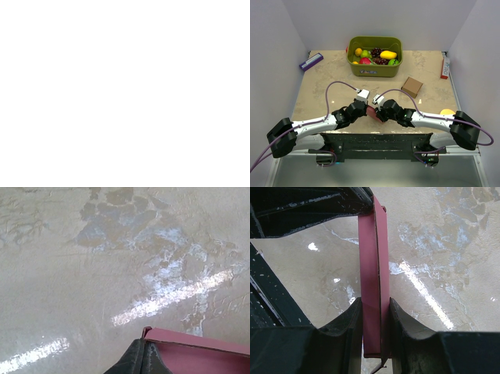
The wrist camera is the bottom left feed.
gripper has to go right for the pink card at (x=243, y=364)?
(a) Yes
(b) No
a
